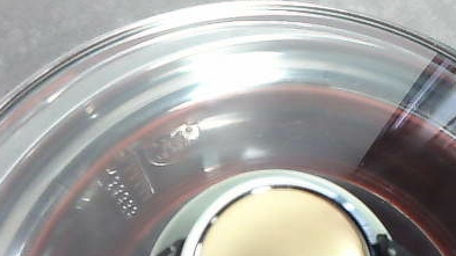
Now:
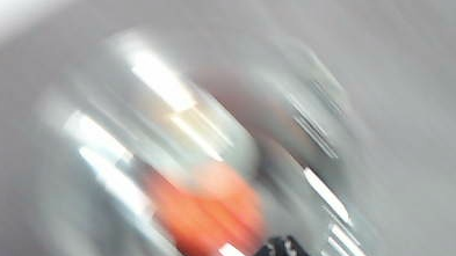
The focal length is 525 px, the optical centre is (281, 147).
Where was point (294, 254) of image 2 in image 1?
on the gripper
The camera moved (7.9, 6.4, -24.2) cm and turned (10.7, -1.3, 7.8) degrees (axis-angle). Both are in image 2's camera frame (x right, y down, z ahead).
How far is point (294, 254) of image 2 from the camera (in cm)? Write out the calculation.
Match in image 1: it moves with the camera, so can't triangulate
Depth ≈ 11.7 cm
